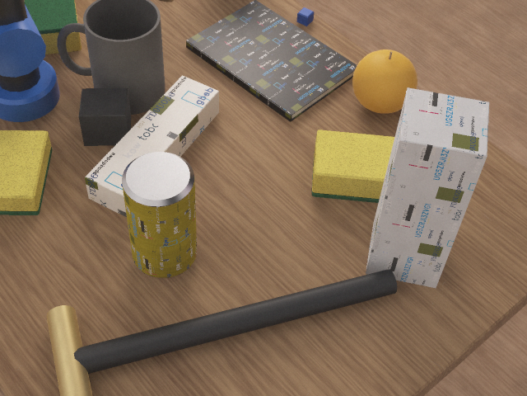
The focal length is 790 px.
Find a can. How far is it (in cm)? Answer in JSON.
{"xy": [160, 214], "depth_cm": 71.0}
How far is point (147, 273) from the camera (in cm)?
78.8
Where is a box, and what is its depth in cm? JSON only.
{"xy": [155, 134], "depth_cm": 86.9}
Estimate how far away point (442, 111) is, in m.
0.679
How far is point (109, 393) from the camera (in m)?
0.713
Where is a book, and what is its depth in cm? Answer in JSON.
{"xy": [272, 59], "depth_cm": 99.5}
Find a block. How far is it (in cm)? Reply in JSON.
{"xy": [305, 16], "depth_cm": 104.7}
